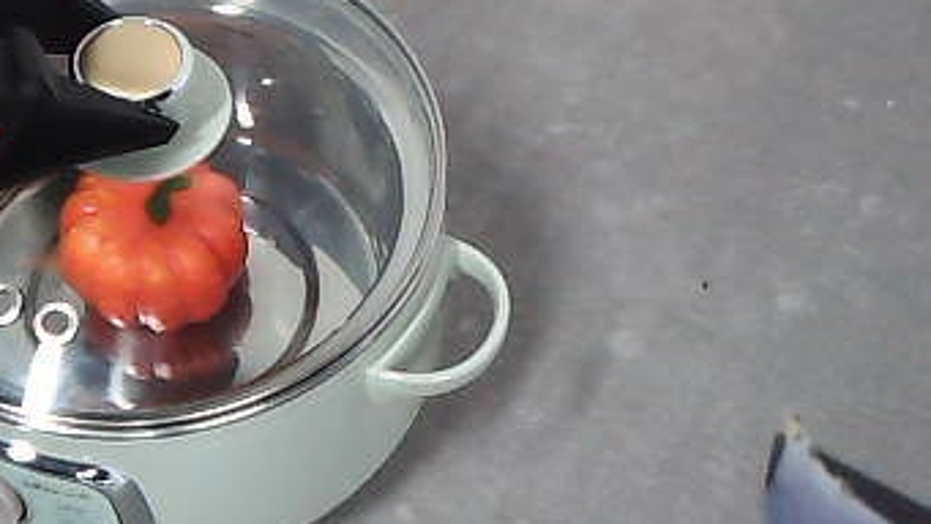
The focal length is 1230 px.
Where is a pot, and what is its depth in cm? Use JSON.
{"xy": [75, 435], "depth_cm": 42.5}
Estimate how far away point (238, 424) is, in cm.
43.0
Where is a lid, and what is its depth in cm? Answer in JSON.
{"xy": [328, 148], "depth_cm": 56.7}
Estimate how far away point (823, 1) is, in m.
0.746
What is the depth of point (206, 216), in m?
0.518
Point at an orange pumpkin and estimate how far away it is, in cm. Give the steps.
Pixel: (151, 252)
Edges: (60, 259), (245, 242)
Span in the image = √((245 - 60)² + (259 - 242)²) = 186 px
Actual span ≈ 7.8 cm
Distance = focal length · actual span / span in the image = 1230 · 7.8 / 186 = 51.6 cm
